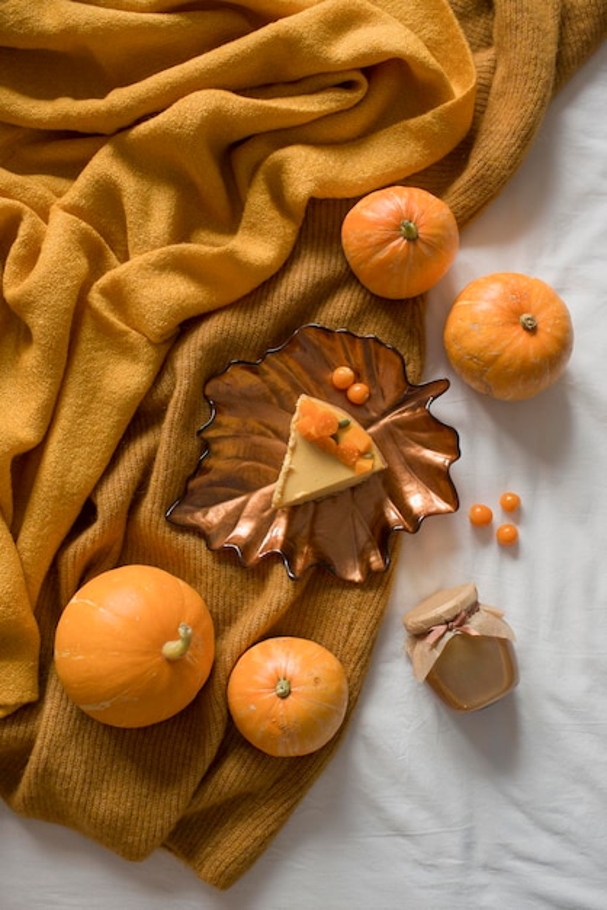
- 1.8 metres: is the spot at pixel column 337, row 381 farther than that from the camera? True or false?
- False.
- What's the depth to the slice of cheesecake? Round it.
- Roughly 1.2 metres.
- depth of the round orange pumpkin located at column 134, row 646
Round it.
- Roughly 1.2 metres.
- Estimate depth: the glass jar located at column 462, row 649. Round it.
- Roughly 1.3 metres.
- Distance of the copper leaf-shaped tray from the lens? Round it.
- Roughly 1.3 metres.
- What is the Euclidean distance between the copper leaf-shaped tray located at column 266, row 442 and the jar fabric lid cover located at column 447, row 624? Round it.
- Roughly 0.2 metres.
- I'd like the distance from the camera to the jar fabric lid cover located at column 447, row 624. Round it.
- Roughly 1.3 metres.
